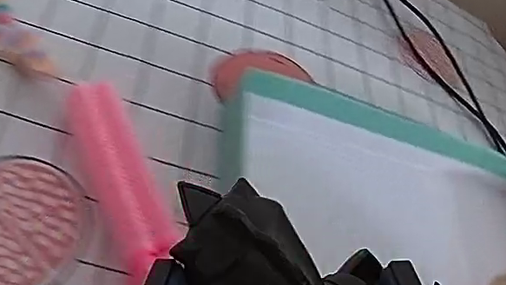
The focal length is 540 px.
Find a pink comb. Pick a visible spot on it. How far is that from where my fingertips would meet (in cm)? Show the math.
Where the fingertips would meet: pixel (276, 278), depth ~ 13.1 cm
Pink comb: pixel (118, 173), depth ~ 20.5 cm
Forward = object depth - fingertip depth = 20.5 - 13.1 = 7.4 cm
Right of the fingertips ~ -6.3 cm
Down from the fingertips ~ -2.1 cm
Straight-line distance = sqrt(forward**2 + right**2 + down**2) = sqrt(7.4**2 + (-6.3)**2 + (-2.1)**2) = 9.9 cm
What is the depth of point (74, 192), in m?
0.215
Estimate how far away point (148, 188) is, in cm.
20.7
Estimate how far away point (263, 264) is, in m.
0.112
